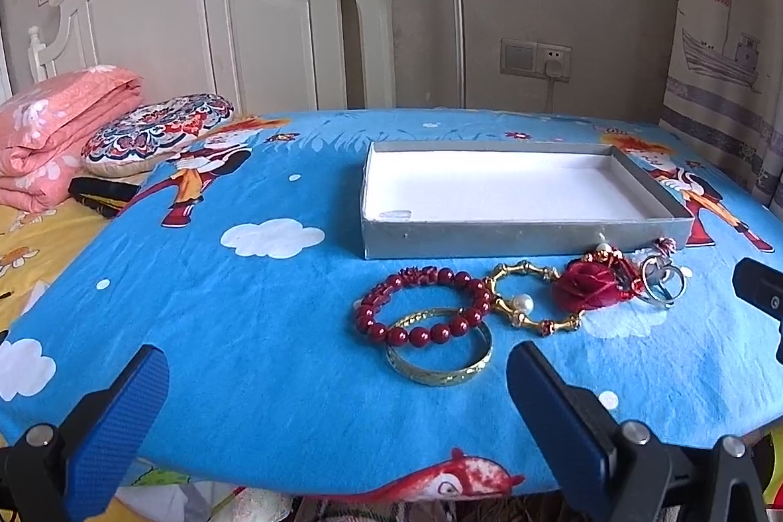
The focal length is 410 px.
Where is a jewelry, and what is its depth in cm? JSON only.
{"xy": [470, 316], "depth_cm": 22.5}
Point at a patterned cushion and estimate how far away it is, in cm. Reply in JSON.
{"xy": [150, 134], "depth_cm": 74.8}
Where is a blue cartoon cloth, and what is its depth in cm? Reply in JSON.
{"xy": [234, 265], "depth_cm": 30.9}
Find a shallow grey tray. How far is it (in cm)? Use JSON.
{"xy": [452, 200], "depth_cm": 36.0}
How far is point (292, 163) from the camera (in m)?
0.474
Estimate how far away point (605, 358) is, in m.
0.195
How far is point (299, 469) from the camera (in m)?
0.167
